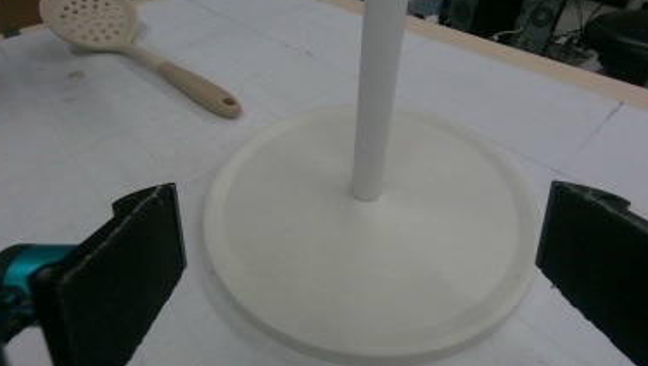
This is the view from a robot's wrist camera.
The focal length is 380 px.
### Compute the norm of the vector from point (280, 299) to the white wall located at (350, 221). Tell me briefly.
I can't see the white wall here.

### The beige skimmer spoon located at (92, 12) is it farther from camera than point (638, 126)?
yes

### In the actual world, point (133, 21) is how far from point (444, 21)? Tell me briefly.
Around 157.2 centimeters, point to point.

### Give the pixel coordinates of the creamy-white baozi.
I can't tell, because I don't see any creamy-white baozi.

